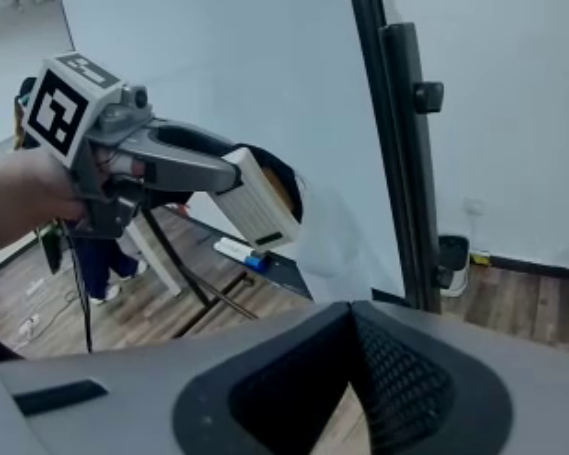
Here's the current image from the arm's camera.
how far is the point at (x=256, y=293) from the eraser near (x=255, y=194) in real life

approx. 150.3 cm

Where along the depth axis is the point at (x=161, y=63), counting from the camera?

approx. 41.4 cm

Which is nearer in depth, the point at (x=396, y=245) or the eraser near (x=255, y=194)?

the eraser near (x=255, y=194)

